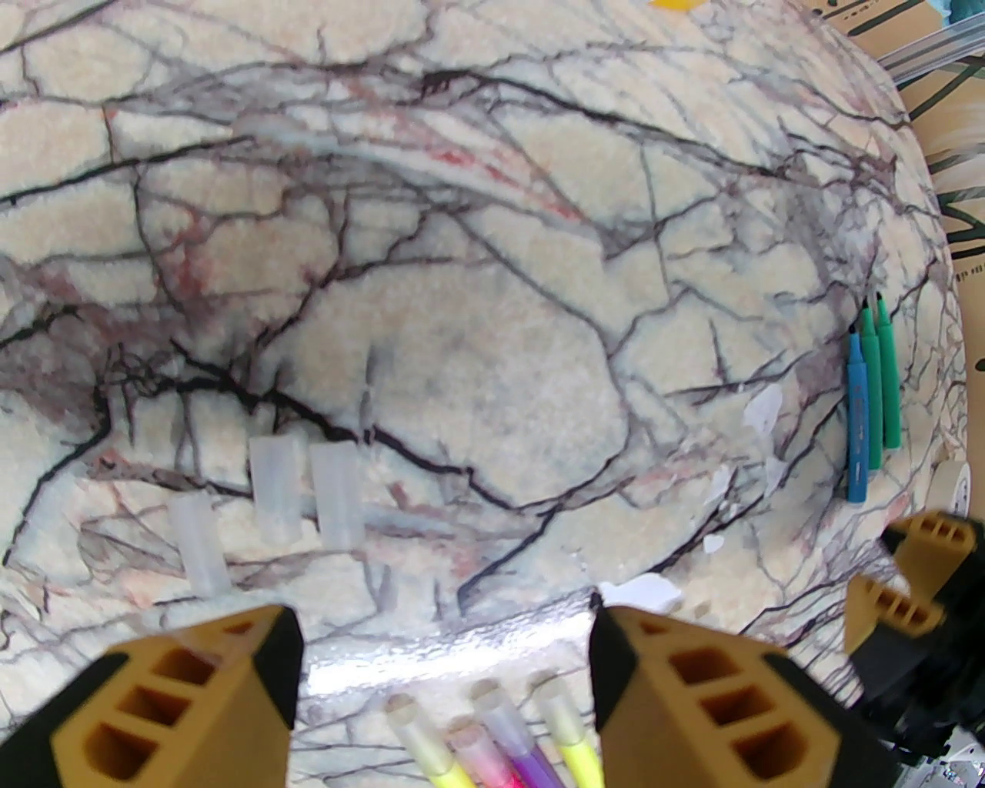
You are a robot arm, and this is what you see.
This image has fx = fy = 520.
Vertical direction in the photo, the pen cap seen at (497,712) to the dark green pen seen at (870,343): up.
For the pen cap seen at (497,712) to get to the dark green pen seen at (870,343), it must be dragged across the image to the right.
